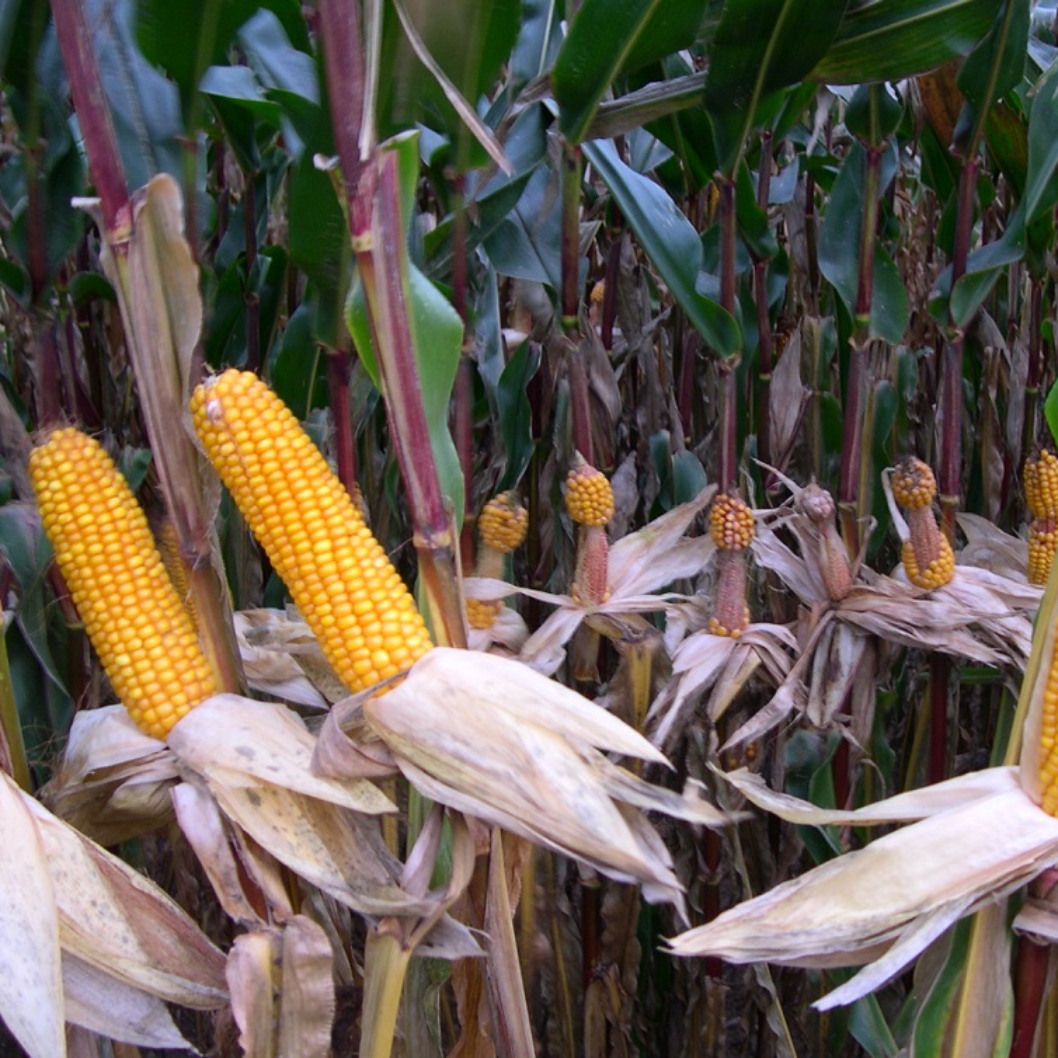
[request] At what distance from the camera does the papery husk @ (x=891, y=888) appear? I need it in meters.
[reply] Around 0.728 m.
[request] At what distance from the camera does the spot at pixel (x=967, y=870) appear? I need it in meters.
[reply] Around 0.723 m.
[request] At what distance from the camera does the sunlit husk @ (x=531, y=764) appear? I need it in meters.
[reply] Around 0.696 m.
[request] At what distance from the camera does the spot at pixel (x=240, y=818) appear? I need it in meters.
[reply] Around 0.719 m.
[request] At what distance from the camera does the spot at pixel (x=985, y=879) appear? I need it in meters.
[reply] Around 0.725 m.
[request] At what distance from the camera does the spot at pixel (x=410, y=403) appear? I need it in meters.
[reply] Around 0.693 m.
